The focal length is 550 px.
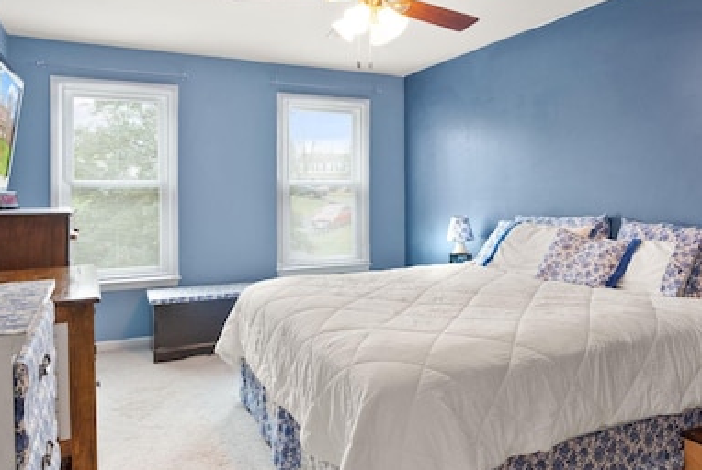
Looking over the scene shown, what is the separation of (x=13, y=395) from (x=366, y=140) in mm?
4644

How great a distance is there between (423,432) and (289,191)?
3.75m

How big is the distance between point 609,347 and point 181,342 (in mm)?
3293

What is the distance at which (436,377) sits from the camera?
1779mm

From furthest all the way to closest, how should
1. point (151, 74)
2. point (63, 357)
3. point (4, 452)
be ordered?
point (151, 74), point (63, 357), point (4, 452)

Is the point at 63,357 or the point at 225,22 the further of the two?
the point at 225,22

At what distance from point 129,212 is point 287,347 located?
293cm

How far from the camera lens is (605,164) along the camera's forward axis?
11.3 ft

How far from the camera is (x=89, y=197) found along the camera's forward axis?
15.1 feet

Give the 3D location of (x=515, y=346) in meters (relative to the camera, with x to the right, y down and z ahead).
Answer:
(0.59, 0.39, 1.98)

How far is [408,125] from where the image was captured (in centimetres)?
563

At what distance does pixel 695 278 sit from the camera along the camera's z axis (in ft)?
8.82

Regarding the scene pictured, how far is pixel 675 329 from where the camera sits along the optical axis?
223 centimetres

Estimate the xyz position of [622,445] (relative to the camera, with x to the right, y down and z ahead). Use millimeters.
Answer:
(1038, 798, 2109)

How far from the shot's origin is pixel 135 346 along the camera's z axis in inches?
186

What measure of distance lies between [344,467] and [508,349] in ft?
2.27

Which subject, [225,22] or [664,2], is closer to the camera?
[664,2]

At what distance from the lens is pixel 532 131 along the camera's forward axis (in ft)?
13.2

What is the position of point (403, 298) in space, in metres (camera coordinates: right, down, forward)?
(0.26, 0.30, 2.72)

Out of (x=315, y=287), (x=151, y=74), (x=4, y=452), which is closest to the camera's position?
(x=4, y=452)

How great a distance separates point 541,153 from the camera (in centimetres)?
397

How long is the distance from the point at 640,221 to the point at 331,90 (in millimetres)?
3126

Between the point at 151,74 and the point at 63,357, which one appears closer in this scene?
the point at 63,357
